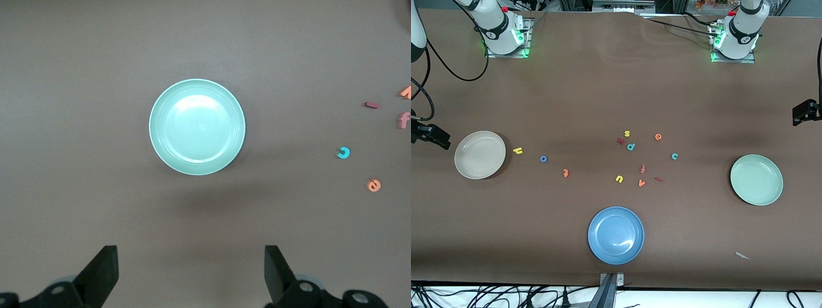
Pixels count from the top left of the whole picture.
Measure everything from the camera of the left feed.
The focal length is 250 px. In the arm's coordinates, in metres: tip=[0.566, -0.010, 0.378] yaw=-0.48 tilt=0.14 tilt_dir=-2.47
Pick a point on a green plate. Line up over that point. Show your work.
Green plate: pixel (197, 127)
Where the gripper would land: (212, 147)
Error right in the picture: about -0.032 m
Error up in the picture: about 0.044 m
Picture right, in the arm's axes = (cos(yaw), sin(yaw)) = (cos(-0.48), sin(-0.48)) = (0.887, -0.462)
Picture up, in the arm's axes = (-sin(yaw), cos(yaw)) = (0.462, 0.887)
Move = error right * picture right + error up * picture up = -0.032 * (0.887, -0.462) + 0.044 * (0.462, 0.887) = (-0.008, 0.054) m
New position = tip + move = (0.566, -0.010) + (-0.008, 0.054) = (0.558, 0.044) m
Length of the move = sqrt((-0.008)^2 + 0.054^2) = 0.055 m
Lined up already (within 0.02 m)? 0.055 >= 0.02, so no
